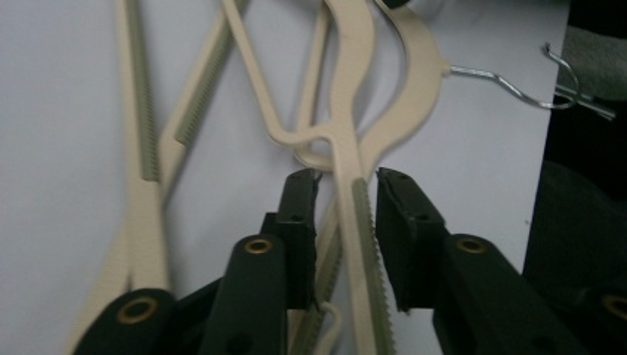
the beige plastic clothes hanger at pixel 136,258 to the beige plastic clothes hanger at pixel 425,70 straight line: 15.8 centimeters
